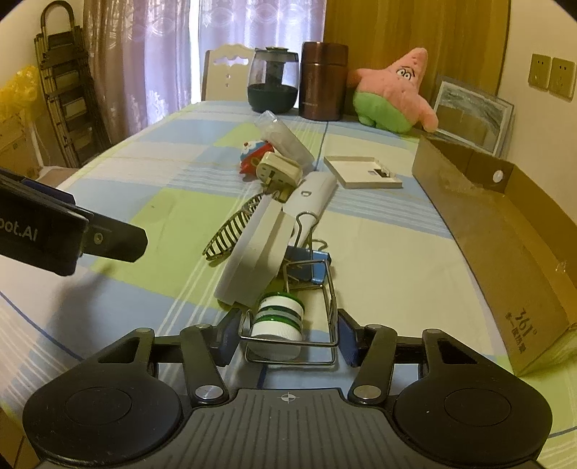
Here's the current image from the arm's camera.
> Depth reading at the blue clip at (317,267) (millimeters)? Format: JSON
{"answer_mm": 197}
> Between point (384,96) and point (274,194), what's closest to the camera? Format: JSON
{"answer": "point (274,194)"}
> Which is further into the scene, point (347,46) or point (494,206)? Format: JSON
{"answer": "point (347,46)"}
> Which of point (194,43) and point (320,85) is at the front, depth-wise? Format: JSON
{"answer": "point (320,85)"}
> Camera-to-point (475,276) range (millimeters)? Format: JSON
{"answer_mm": 212}
